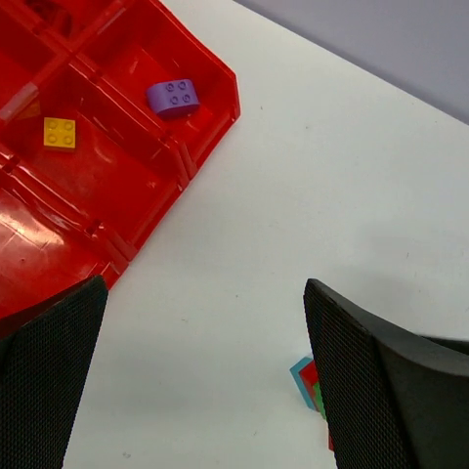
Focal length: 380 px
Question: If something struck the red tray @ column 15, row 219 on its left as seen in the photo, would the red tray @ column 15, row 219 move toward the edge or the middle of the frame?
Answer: the middle

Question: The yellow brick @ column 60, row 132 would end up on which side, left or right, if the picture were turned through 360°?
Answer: left

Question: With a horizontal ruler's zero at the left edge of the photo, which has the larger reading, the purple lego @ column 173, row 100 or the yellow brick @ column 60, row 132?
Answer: the purple lego

